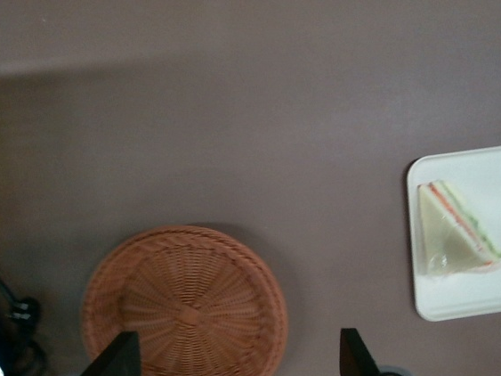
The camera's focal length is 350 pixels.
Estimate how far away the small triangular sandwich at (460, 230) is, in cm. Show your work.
True size ≈ 13.3 cm
Opposite edges: (456, 189), (465, 270)
Size in pixels = √((465 - 456)² + (270 - 189)²) = 81 px
Depth = focal length × true size / size in pixels = 350 × 13.3 / 81 = 57.5 cm
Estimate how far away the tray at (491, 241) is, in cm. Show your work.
True size ≈ 26.5 cm
Opposite edges: (485, 149), (497, 311)
Size in pixels = √((497 - 485)² + (311 - 149)²) = 162 px
Depth = focal length × true size / size in pixels = 350 × 26.5 / 162 = 57.3 cm
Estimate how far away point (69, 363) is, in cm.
55.4
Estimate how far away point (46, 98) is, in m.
0.490
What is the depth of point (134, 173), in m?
0.511
